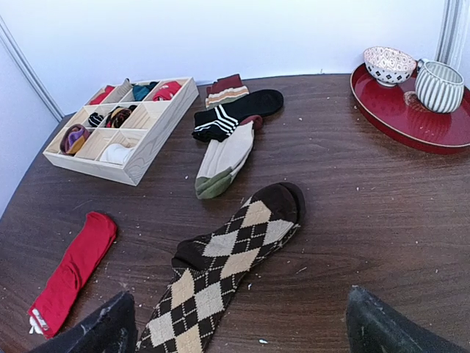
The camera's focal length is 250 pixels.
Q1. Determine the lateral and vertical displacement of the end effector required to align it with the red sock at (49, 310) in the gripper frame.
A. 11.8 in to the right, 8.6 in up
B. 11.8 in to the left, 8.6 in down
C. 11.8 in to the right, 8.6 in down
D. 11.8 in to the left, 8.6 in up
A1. B

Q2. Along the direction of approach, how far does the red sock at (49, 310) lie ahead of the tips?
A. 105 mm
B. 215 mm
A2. A

